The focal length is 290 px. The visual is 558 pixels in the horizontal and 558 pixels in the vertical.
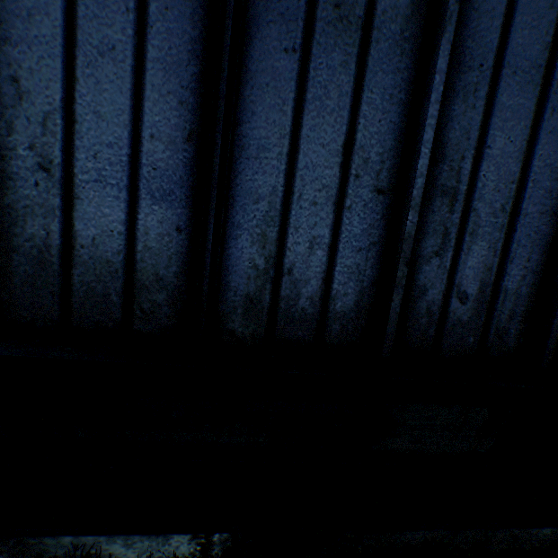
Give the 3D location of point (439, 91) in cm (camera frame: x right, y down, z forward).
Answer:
(109, -127, 196)

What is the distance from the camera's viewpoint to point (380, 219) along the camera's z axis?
2.17 metres

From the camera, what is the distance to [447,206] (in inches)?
87.3

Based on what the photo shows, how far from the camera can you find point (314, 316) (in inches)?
87.5

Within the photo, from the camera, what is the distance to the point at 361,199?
2126 mm

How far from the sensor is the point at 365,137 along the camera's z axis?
6.76ft

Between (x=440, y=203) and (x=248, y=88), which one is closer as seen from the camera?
(x=248, y=88)

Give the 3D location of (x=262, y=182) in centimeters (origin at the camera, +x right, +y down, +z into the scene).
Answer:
(-11, -67, 202)

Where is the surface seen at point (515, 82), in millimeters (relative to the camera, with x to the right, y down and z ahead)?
(1738, -1447, 2132)

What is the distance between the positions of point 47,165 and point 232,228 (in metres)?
1.23

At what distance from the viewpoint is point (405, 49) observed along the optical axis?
6.56 feet

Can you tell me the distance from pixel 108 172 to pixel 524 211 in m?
3.11

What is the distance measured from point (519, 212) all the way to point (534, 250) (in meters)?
0.35

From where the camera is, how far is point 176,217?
1986mm

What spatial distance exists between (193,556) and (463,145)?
4.00 m

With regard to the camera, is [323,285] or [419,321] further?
[419,321]

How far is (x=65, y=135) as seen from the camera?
1.83m

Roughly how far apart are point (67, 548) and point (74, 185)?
9.16 ft

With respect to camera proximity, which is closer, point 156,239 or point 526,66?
point 156,239

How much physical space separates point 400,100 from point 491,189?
0.99 metres

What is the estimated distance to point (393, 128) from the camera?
81.6 inches
